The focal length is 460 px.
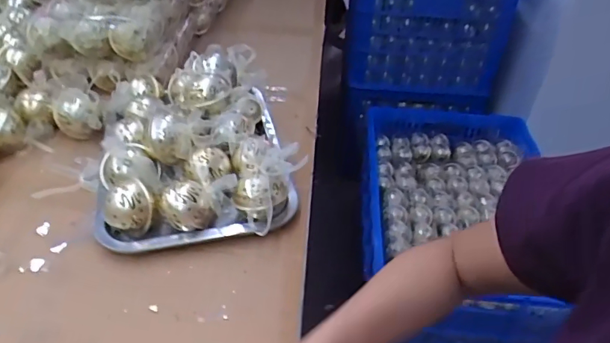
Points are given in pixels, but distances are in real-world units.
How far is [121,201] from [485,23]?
1311mm

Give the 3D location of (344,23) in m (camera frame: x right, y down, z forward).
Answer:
(0.230, -0.864, 2.655)

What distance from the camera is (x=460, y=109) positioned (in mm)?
1589

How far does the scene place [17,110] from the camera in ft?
1.93

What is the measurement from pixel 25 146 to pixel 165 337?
0.36m

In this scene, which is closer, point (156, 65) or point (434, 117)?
point (156, 65)

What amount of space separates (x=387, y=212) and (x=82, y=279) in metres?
0.84

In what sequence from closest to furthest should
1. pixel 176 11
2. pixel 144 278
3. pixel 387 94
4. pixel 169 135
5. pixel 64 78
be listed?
1. pixel 144 278
2. pixel 169 135
3. pixel 64 78
4. pixel 176 11
5. pixel 387 94

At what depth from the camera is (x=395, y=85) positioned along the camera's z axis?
5.095 ft

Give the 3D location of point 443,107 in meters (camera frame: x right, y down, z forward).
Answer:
(0.483, -0.223, 1.587)

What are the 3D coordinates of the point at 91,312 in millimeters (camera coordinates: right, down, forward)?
(-192, 127, 409)

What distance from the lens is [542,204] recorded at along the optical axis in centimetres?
33.2

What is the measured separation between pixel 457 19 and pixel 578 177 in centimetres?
122.5

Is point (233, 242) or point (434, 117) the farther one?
point (434, 117)

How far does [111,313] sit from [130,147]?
188mm

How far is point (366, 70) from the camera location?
4.979 feet

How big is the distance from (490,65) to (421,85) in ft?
0.75

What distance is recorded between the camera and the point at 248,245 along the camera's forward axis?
1.535 ft

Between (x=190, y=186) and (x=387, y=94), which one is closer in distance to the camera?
(x=190, y=186)

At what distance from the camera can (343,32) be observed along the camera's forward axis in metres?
2.69

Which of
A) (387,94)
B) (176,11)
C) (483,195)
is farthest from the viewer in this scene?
(387,94)

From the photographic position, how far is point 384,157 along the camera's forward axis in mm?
1333

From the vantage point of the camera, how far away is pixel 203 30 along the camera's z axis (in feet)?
2.99
